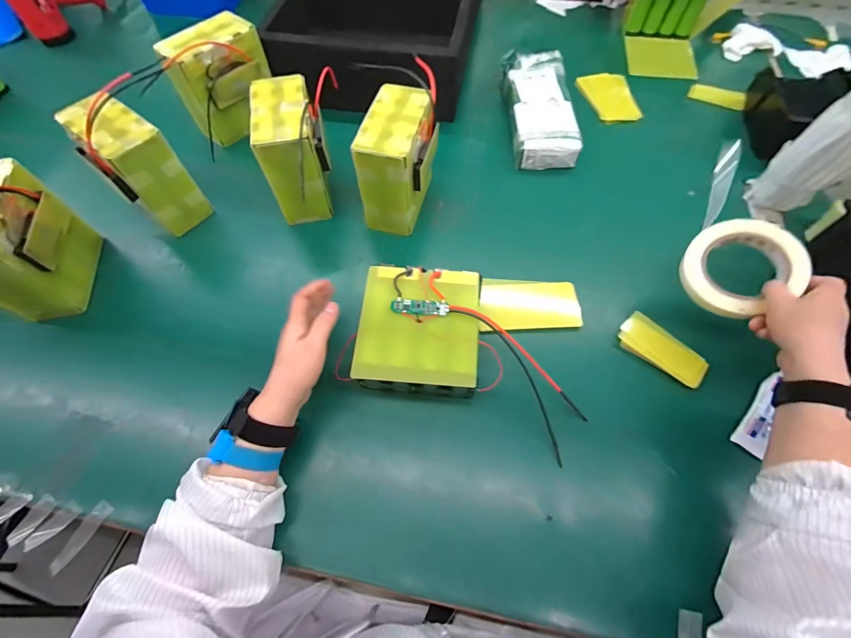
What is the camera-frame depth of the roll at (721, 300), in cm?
43.7
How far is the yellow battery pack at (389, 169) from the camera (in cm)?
54.8
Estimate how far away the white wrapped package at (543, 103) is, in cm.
68.4
